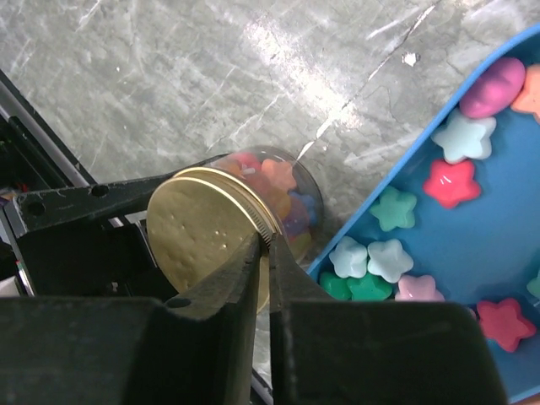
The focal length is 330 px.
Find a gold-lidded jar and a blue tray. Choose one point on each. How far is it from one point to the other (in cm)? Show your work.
Gold-lidded jar: at (207, 208), depth ~ 15.6 cm
Blue tray: at (478, 246), depth ~ 16.0 cm
Offset across the image ~ 13.2 cm
Depth offset = 16.0 - 15.6 = 0.4 cm
Distance = sqrt(offset across the image**2 + depth offset**2) = sqrt(13.2**2 + 0.4**2) = 13.2 cm
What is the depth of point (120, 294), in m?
0.216
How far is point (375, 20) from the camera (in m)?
0.154
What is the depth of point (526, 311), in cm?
15.7
